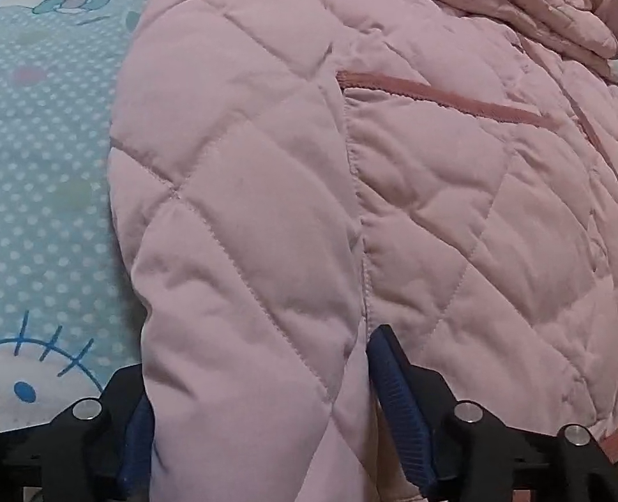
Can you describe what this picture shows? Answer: A black and blue gripper is reaching around part of a pink quilted garment lying on a light blue patterned cloth.
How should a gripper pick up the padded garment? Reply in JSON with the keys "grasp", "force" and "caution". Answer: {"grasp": "pinch a fold of the fabric between the fingers", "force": "gentle but firm enough that the cloth does not slip", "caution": "lift slowly so the stitching does not snag or tear"}
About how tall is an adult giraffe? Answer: An adult giraffe is usually about 4.5 to 5.5 metres tall.
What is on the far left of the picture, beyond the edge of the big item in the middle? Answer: It is a light blue cloth with pale dots and cartoon-like drawings.
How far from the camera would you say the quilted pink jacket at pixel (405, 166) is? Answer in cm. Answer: The distance between the lens and the quilted pink jacket at pixel (405, 166) is 13.4 cm.
